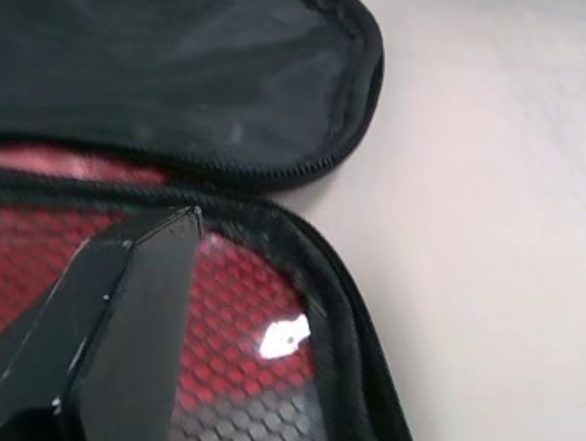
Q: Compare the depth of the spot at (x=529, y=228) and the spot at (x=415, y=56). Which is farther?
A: the spot at (x=415, y=56)
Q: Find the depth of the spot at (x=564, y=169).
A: 201mm
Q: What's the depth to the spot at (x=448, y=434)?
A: 145mm
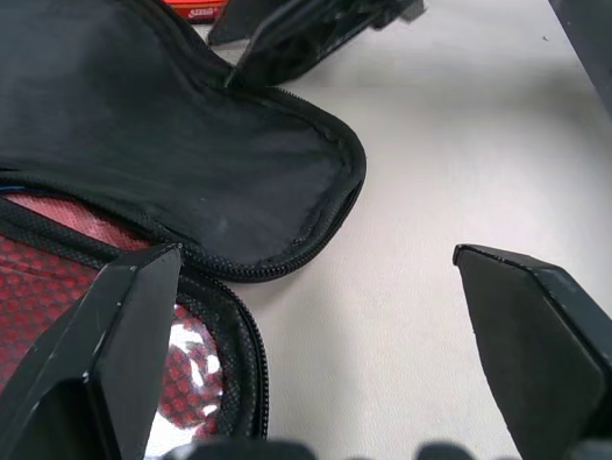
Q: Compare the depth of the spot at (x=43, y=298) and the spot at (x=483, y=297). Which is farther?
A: the spot at (x=43, y=298)
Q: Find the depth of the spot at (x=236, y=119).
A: 217mm
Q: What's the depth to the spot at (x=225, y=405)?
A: 127mm
